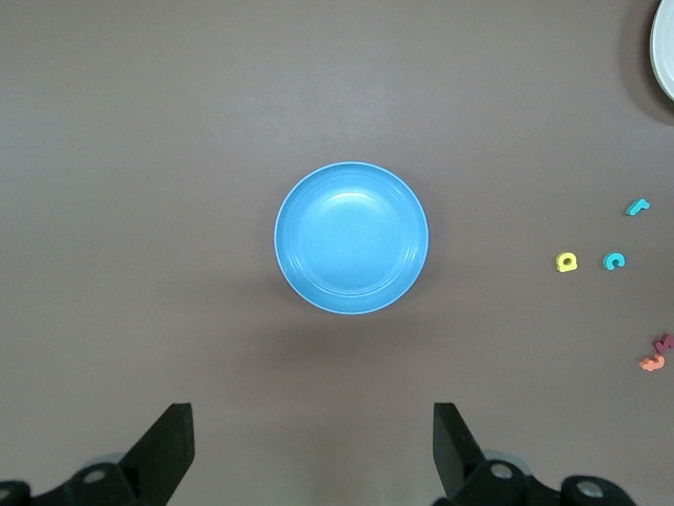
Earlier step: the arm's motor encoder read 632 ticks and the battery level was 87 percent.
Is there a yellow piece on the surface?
Yes, there is a small yellow piece on the right side.

Tell me the distance from the camera to point (108, 35). Measure in mm. Roughly is fine. Leave out the unit.
500

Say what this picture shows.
A few household items and small colourful pieces lie on a plain grey-brown surface, with two black gripper parts at the bottom edge.

Give me the range from the camera to point (313, 114). Measure in mm. Roughly is fine. Leave out the unit.
518

Is the blue plate located at (352, 238) less than 290 millimetres from the camera? Write 1 for yes and 0 for no.
0

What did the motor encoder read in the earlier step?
The motor encoder read 632 ticks.

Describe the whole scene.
A round blue plate sits near the middle of a plain grey-brown surface, and several small coloured pieces, some shaped like letters, are scattered to the right. Part of a white round object shows at the upper right edge. Two black robot parts reach in from the bottom corners.

How much is the distance from the blue plate located at (352, 238) to point (519, 103), in mm? Roughly is fine. Leave out the unit.
274

